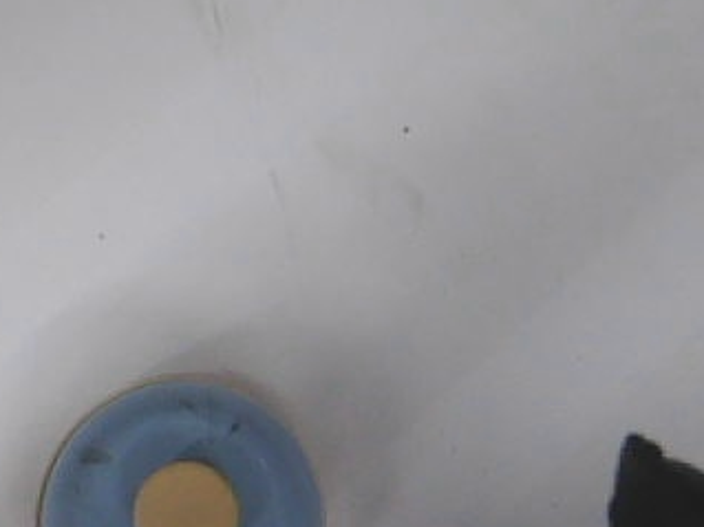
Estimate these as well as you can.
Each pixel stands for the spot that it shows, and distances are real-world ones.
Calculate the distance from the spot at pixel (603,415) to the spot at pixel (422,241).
~2 in
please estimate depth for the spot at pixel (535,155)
~11 in
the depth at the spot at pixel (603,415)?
~10 in
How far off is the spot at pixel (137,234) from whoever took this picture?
~10 in
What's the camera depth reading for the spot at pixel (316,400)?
~10 in
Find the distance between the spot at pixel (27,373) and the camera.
~9 in
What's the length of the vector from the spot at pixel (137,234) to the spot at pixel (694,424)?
~5 in
